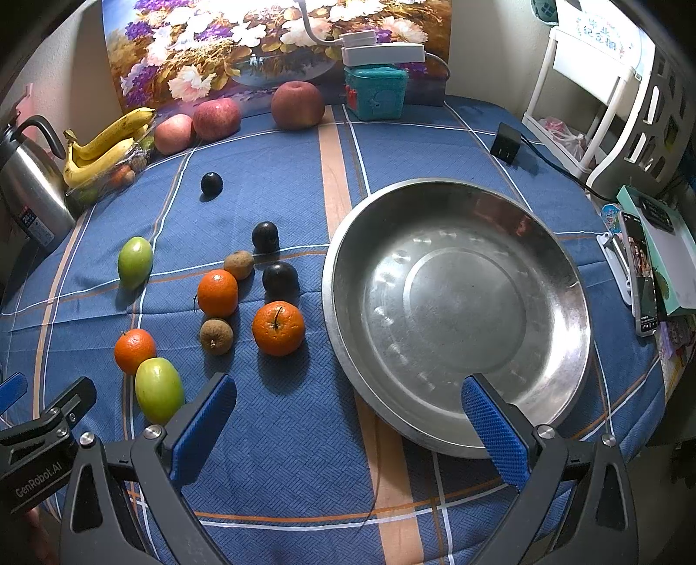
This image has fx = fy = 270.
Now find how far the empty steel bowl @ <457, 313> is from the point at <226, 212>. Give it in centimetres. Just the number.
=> 23.9
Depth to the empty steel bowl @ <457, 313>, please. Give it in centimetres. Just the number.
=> 19.8
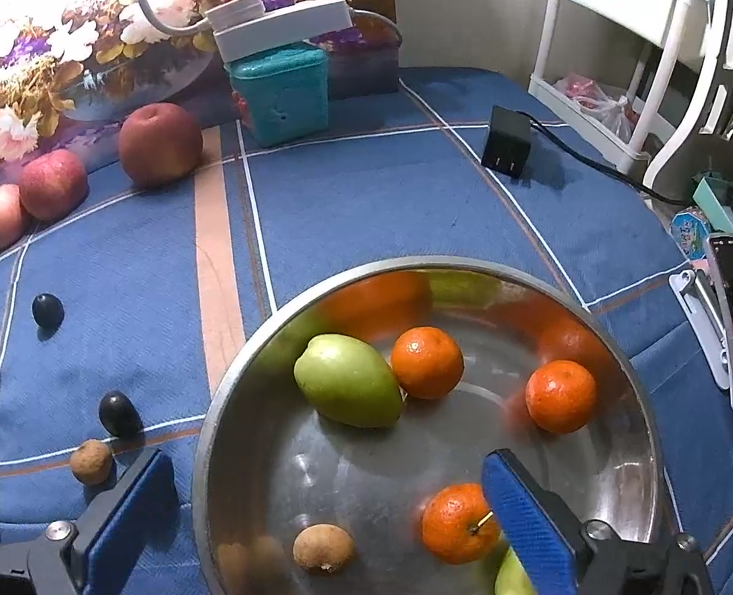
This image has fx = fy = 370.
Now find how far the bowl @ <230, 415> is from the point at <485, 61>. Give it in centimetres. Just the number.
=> 57.3
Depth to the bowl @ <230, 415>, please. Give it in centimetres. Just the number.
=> 15.0
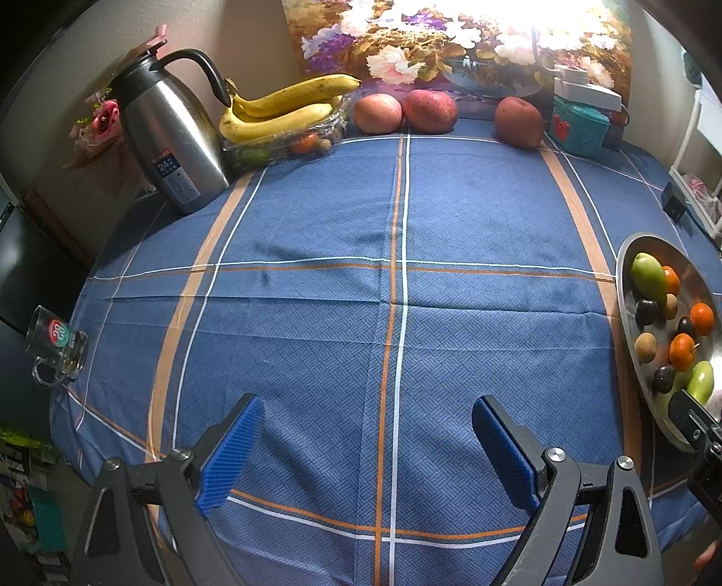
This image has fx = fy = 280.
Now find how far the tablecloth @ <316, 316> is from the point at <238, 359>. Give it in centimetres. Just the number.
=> 7.8
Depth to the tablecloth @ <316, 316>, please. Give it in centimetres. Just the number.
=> 22.2
